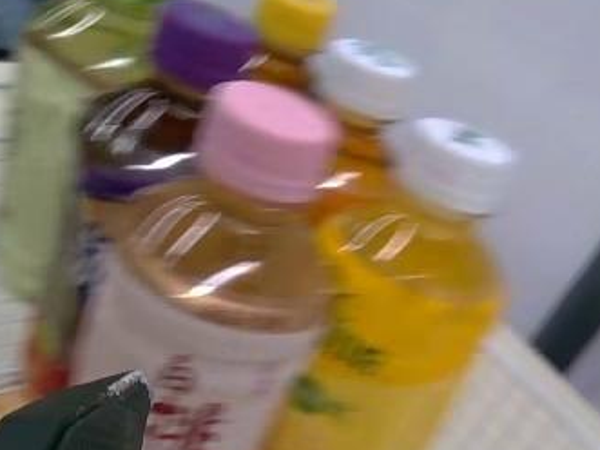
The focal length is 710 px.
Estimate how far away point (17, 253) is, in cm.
33.6
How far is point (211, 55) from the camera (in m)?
0.196
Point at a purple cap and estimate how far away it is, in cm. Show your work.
Location: (205, 44)
Edges: (160, 25), (244, 67)
Span in the image = √((244 − 160)² + (67 − 25)²) = 94 px
Real span ≈ 2.5 cm
Depth = focal length × real span ÷ span in the image = 710 × 2.5 ÷ 94 = 18.9 cm
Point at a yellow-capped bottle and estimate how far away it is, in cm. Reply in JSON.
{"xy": [419, 302], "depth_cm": 22.4}
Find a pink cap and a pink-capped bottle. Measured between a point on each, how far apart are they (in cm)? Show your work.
Pink cap: pixel (267, 142), depth ≈ 15.7 cm
Pink-capped bottle: pixel (211, 302), depth ≈ 16.6 cm
Gap across the image ≈ 3.8 cm
Depth gap = 16.6 − 15.7 = 0.9 cm
Total distance = √(gap across the image² + depth gap²) = √(3.8² + 0.9²) = 3.9 cm
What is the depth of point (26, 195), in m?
0.316
